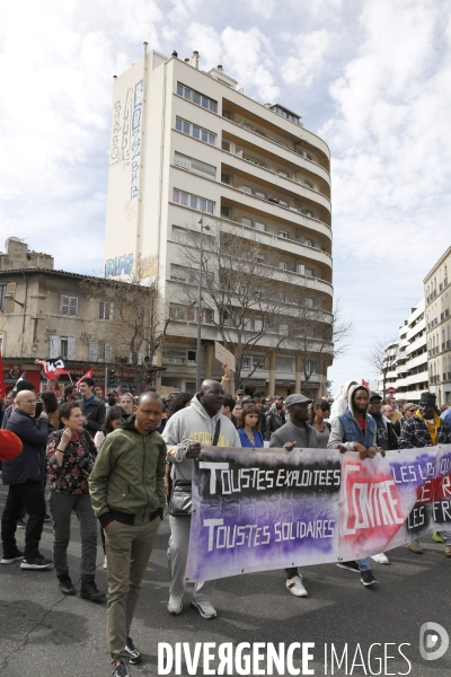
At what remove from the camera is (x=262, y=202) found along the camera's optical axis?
131 feet

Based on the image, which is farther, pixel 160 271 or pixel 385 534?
pixel 160 271

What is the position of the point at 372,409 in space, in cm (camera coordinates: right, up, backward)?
(195, -94, -659)

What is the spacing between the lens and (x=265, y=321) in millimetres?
33094

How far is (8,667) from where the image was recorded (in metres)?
3.29

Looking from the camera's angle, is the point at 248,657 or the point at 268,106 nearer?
the point at 248,657

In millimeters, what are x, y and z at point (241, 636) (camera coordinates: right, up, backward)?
(124, -2260, -3762)

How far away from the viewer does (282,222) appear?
140ft

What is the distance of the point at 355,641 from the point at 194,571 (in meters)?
1.30

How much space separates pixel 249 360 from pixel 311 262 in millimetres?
11529

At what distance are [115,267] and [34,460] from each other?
34056 millimetres

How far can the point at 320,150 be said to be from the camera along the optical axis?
47375 mm

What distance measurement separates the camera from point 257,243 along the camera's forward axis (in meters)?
34.5

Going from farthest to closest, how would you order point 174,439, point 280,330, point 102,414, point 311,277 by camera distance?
point 311,277, point 280,330, point 102,414, point 174,439

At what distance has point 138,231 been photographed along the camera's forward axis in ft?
118

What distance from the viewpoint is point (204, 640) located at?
12.1 ft

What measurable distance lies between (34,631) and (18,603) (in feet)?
2.08

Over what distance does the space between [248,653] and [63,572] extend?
194 cm

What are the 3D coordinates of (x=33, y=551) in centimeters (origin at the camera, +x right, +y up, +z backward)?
(-203, -225, -525)

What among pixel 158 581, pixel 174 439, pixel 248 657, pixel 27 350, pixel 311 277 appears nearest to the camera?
pixel 248 657

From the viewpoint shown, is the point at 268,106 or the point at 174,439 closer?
the point at 174,439

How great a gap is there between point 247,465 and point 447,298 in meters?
60.5

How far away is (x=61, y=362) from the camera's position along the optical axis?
17.4 meters
